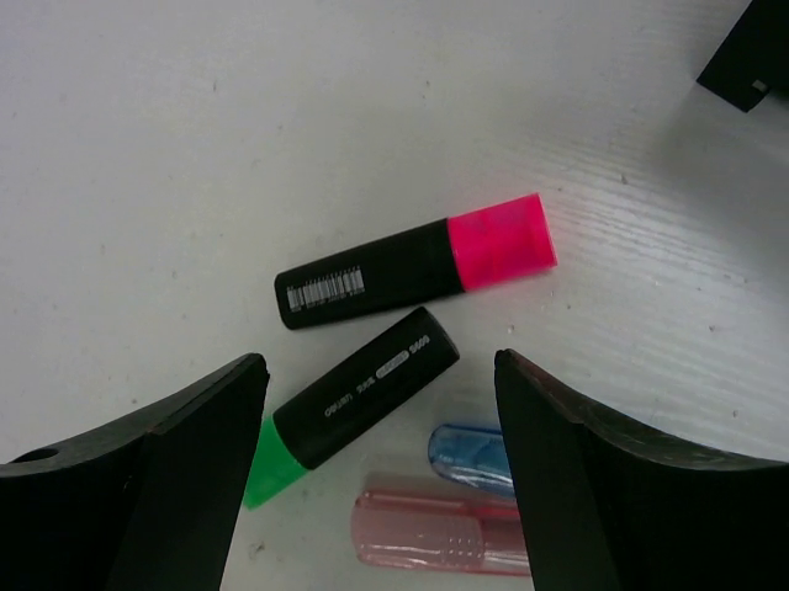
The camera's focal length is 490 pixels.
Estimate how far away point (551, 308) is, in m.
0.172
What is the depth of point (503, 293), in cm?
17.6
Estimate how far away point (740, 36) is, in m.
0.136
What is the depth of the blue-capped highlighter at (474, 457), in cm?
18.1
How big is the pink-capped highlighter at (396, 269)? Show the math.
Real size ≈ 10.3 cm
Edge pixels: (278, 301), (547, 230)
Size in pixels = √((547 - 278)² + (301 - 230)²) = 278 px
